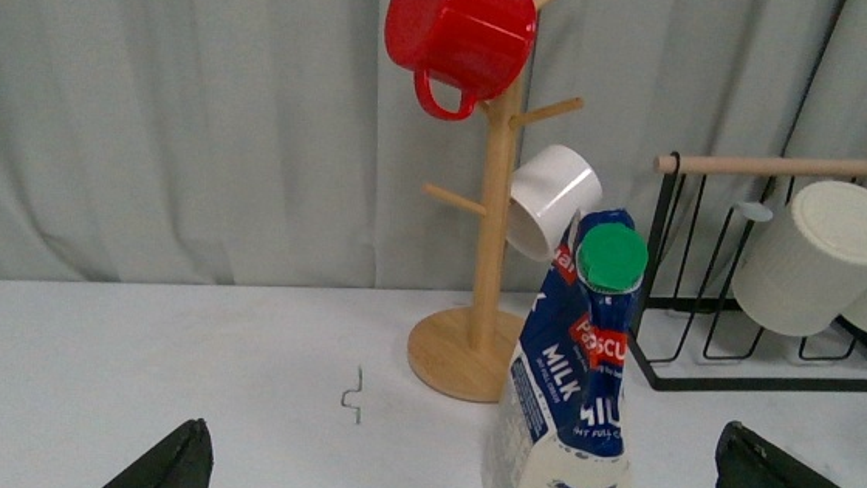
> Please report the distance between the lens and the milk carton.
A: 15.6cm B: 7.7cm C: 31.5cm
C: 31.5cm
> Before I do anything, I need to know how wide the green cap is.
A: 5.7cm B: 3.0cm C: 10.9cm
B: 3.0cm
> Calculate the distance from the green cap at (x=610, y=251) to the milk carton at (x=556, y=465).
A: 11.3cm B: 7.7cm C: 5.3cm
A: 11.3cm
